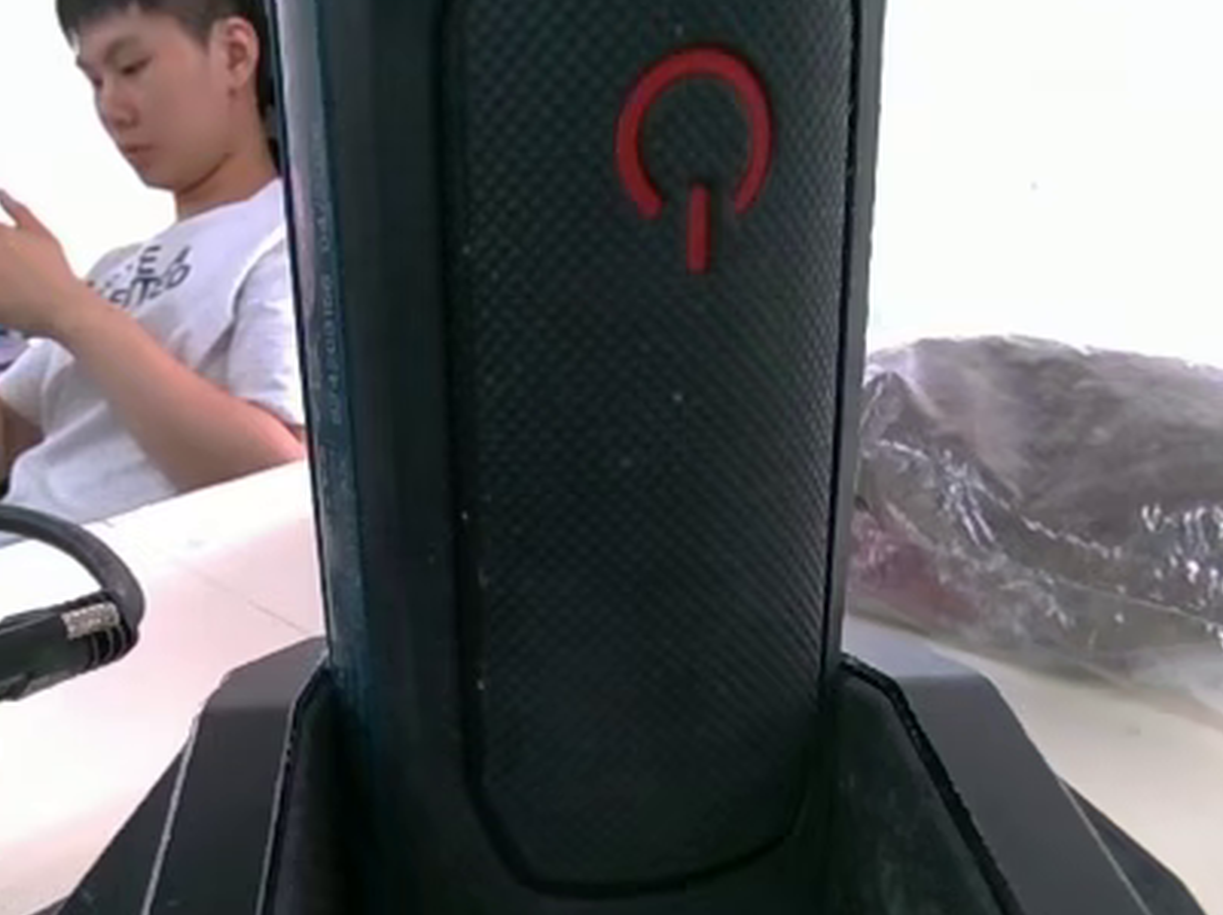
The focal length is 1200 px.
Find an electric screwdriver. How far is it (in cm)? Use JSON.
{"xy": [581, 129], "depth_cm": 6.1}
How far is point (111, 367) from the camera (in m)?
0.948
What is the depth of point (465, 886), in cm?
7.7
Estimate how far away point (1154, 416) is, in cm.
40.2
